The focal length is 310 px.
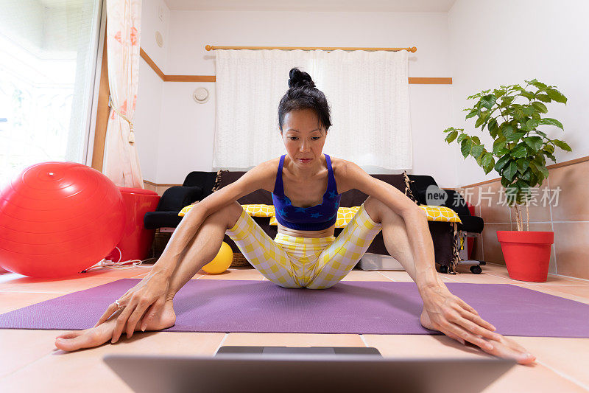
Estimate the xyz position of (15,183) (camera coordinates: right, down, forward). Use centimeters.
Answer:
(-159, -7, 175)

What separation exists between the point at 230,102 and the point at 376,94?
1842mm

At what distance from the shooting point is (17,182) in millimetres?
1757

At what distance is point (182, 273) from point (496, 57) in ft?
11.6

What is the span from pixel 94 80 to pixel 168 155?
125 centimetres

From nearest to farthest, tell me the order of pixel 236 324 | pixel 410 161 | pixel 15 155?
pixel 236 324 → pixel 15 155 → pixel 410 161

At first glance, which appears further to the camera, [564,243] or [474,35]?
[474,35]

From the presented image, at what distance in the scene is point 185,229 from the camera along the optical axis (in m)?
1.04

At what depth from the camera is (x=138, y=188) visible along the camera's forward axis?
9.41 ft

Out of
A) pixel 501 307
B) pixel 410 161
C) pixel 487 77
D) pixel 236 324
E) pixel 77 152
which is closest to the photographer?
pixel 236 324

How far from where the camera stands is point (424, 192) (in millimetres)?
3316

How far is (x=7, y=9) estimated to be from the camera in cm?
205

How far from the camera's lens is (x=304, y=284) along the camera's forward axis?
1593 mm

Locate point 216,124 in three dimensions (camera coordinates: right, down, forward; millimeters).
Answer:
(-972, -903, 3867)

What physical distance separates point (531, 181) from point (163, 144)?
3.79 m

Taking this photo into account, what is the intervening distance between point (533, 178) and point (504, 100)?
1.87 ft

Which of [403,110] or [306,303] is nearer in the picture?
[306,303]

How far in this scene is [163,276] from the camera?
0.97m

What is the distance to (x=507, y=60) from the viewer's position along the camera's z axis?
292cm

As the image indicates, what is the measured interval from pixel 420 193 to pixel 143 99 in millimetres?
3245

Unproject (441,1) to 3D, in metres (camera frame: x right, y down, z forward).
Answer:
(1.83, -2.43, 3.86)

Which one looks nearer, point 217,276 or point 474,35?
point 217,276

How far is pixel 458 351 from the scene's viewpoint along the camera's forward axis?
0.84 metres
